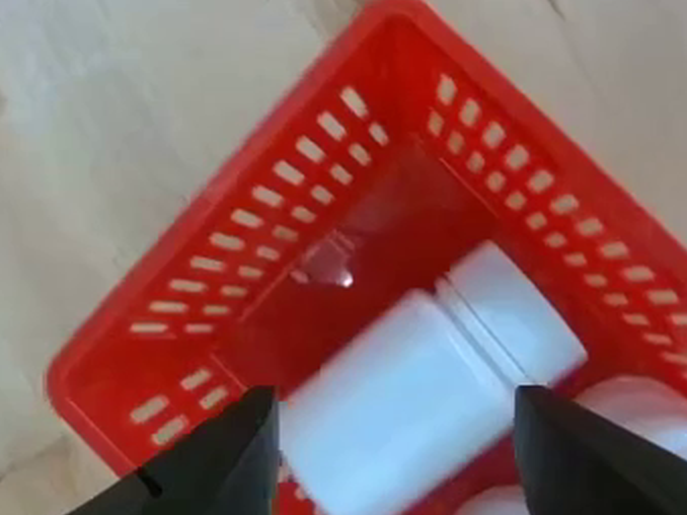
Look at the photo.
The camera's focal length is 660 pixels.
**Question:** Is the bottle at (x=400, y=412) still farther away than 0.1 metres along the line the tool tip is pointing? (yes/no)
**Answer:** No

**Question:** Check whether the end effector's approach axis comes within 0.04 metres of the bottle at (x=400, y=412). (yes/no)
**Answer:** Yes

**Question:** How far is the fingertip position from the basket at (x=404, y=163)? Roughly is fine.
**Answer:** approx 0.09 metres

